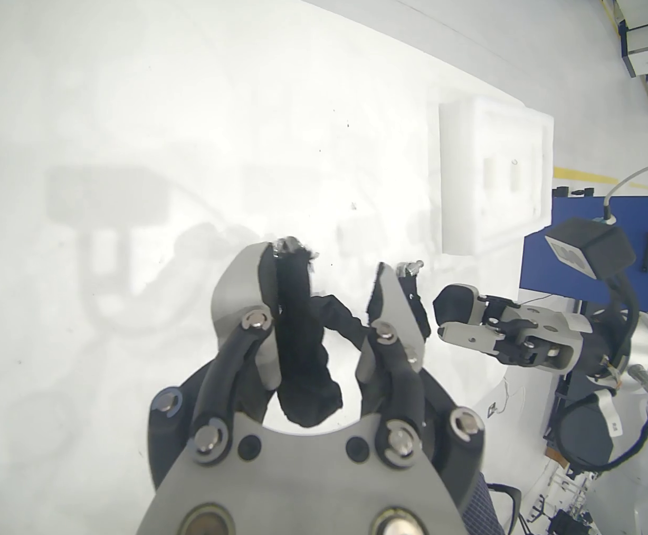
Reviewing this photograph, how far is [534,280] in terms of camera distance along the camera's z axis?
3.553ft

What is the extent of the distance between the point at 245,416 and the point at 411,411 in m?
0.044

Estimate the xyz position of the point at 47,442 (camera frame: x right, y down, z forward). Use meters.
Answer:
(-0.192, 0.123, 0.142)

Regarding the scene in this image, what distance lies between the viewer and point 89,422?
0.514 feet

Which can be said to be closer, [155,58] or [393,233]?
[155,58]

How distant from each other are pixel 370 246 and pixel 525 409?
3.689 meters

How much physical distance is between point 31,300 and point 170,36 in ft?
0.653

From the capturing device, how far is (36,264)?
0.437ft

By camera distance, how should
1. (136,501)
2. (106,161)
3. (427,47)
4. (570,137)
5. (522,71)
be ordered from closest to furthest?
(106,161) < (136,501) < (427,47) < (522,71) < (570,137)

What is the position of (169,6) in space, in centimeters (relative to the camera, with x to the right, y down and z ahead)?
(-10.6, -18.2, 15.4)

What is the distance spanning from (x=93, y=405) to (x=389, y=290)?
218 millimetres

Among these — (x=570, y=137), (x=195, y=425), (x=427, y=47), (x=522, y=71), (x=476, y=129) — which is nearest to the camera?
(x=195, y=425)

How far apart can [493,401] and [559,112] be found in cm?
252.9

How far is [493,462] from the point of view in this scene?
2.515 meters

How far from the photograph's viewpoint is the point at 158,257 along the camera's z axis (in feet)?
0.571

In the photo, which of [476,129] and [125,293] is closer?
[125,293]

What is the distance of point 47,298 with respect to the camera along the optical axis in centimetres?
13.8

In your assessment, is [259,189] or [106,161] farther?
[259,189]

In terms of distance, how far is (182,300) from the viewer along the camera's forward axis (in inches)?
7.35

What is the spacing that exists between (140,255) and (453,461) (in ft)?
0.663

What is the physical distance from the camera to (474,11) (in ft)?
4.386

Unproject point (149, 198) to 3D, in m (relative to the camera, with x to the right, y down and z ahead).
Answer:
(-0.123, -0.049, 0.166)

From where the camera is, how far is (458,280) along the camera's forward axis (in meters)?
0.419
